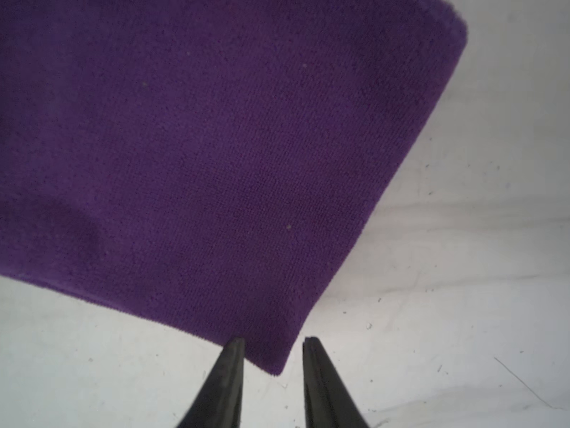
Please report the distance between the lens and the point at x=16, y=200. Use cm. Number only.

8.0

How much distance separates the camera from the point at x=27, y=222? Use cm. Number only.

8.1

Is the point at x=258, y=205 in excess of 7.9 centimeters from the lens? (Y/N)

Y

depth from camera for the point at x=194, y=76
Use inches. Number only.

3.2

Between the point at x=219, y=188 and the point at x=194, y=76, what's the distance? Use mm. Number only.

38

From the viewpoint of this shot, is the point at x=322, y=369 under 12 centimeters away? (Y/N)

Y

